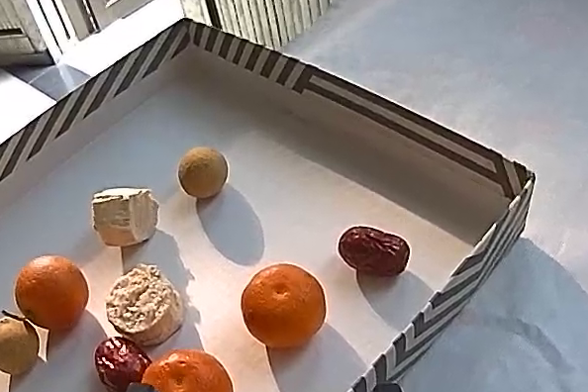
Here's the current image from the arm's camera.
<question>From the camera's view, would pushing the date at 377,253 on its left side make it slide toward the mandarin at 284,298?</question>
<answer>No.</answer>
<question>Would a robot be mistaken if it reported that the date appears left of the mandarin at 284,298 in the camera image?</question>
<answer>Yes.</answer>
